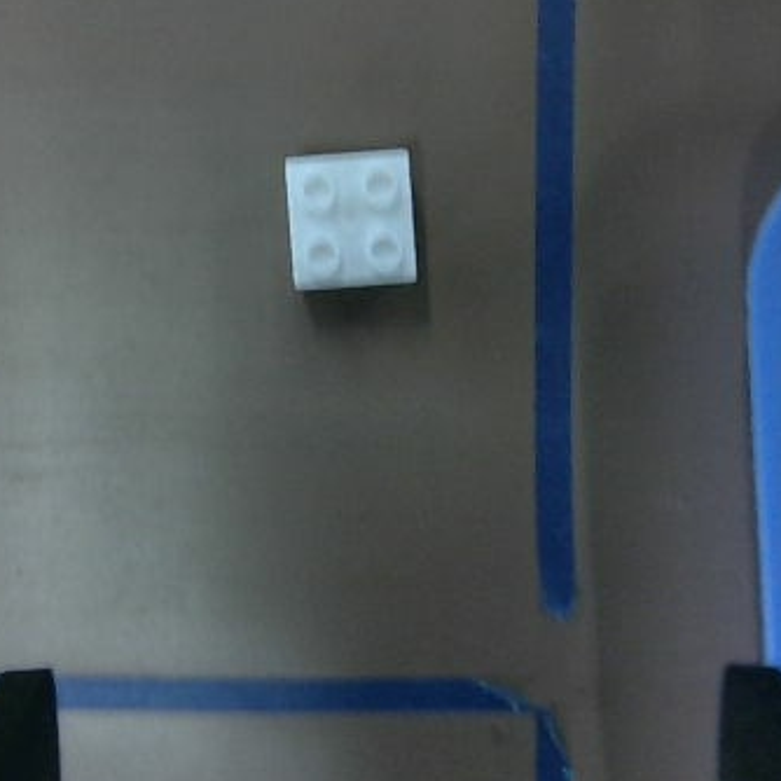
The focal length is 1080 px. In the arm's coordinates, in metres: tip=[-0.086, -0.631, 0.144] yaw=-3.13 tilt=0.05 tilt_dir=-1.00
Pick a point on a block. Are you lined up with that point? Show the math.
Block: at (347, 197)
Going straight down, the gripper lands at: (371, 456)
Error right in the image ≈ -0.005 m
Error up in the image ≈ 0.072 m
Image right, in the arm's axes = (cos(yaw), sin(yaw)) = (cos(-3.13), sin(-3.13)) = (-1.000, -0.012)
Image up, in the arm's axes = (-sin(yaw), cos(yaw)) = (0.012, -1.000)
Move = error right · image right + error up · image up = -0.005 · (-1.000, -0.012) + 0.072 · (0.012, -1.000) = (0.006, -0.072) m
New position = tip + move = (-0.086, -0.631) + (0.006, -0.072) = (-0.080, -0.703) m
Length of the move = √(0.006² + (-0.072)²) = 0.072 m
Lined up (within 0.02 m)? 0.072 ≥ 0.02, so no
